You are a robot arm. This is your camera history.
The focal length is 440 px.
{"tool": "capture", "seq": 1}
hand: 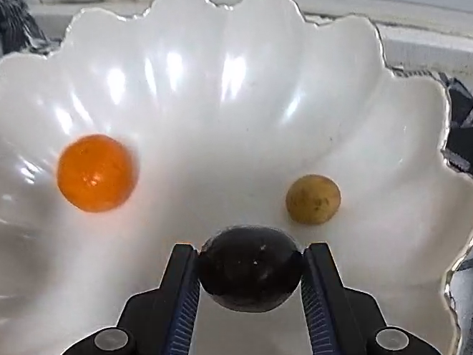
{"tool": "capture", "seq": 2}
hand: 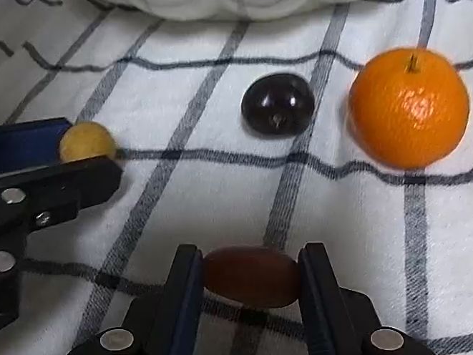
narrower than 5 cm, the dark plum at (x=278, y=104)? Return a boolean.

true

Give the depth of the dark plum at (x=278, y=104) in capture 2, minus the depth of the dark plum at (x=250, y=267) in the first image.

6.4 cm

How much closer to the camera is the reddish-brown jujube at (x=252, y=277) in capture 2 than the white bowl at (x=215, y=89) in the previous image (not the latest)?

16.2 cm

